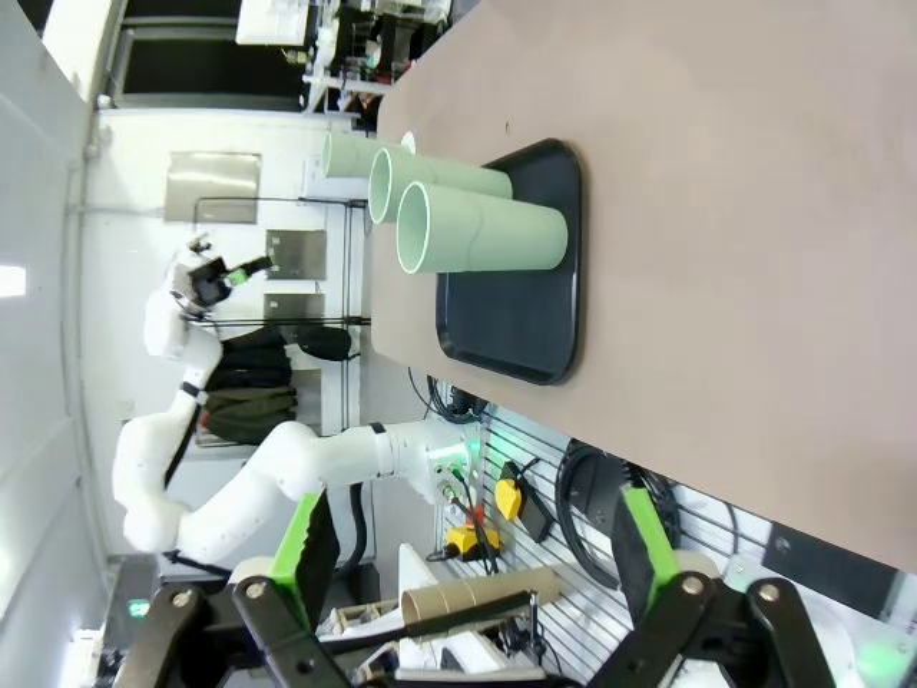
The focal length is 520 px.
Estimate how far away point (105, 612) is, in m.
3.25
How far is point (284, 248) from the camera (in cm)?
411.3
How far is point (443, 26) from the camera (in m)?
2.75
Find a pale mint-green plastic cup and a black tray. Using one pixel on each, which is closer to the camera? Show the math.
Pale mint-green plastic cup: pixel (453, 230), depth: about 44.9 cm
Black tray: pixel (510, 323), depth: about 62.4 cm
Compare the depths: 44.9 < 62.4
Closer to the camera: pale mint-green plastic cup
